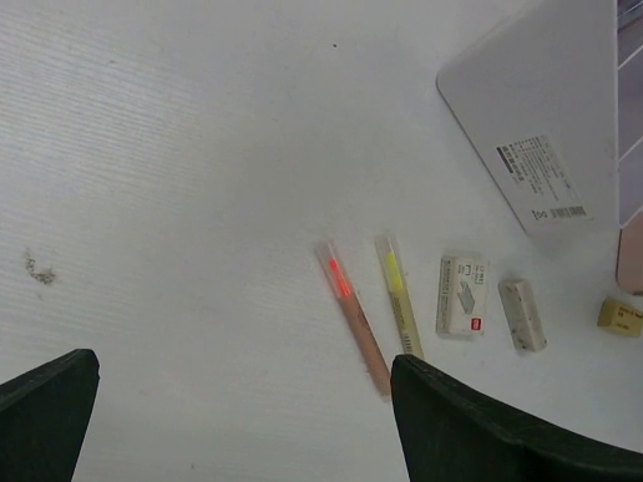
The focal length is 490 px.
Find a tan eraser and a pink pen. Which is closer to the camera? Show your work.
Tan eraser: at (622, 315), depth: about 38.2 cm
Pink pen: at (354, 318), depth: about 32.2 cm
Comparison: 32.2 < 38.2
Closer to the camera: pink pen
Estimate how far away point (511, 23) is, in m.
0.269
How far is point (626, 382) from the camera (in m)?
0.401
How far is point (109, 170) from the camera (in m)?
0.280
